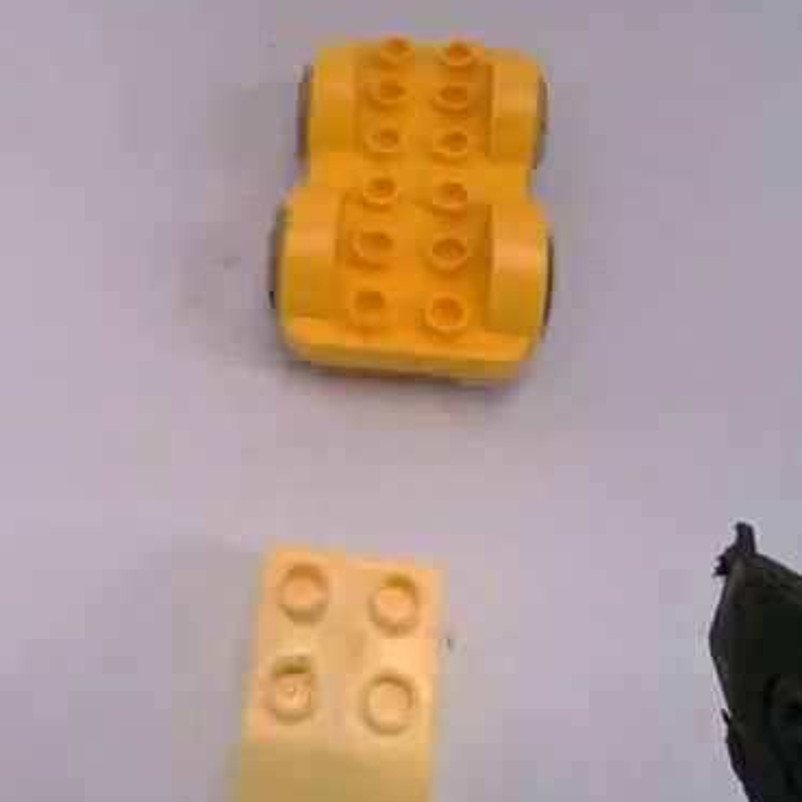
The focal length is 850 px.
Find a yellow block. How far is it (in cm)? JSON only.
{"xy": [346, 648], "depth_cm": 14.4}
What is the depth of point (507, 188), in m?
0.198
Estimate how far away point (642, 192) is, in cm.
22.1
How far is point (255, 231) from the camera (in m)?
0.220
